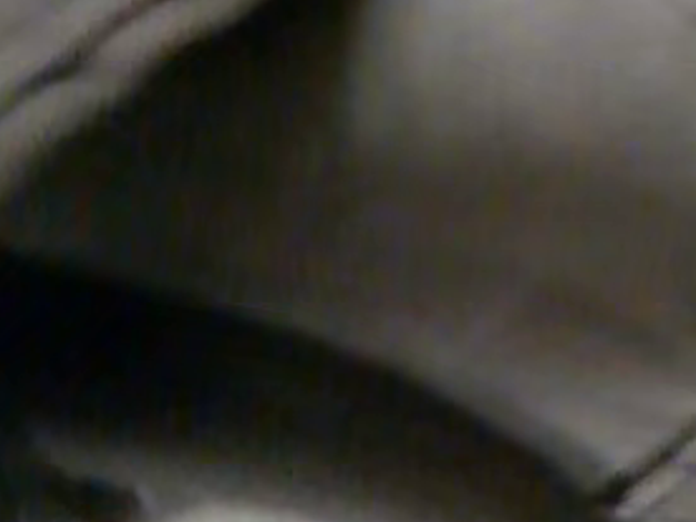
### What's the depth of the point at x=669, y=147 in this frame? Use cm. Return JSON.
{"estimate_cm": 8.1}

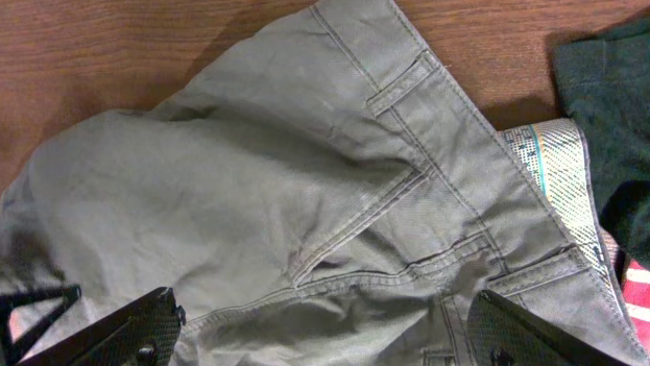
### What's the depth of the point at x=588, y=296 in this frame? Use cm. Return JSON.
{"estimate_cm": 19.9}

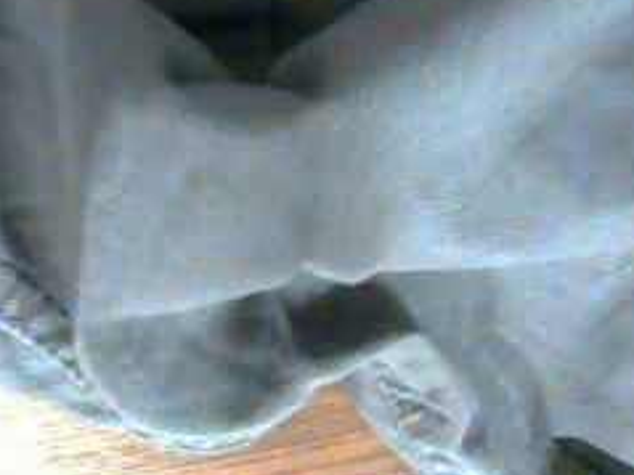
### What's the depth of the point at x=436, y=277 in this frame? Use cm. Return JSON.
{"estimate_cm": 18.7}

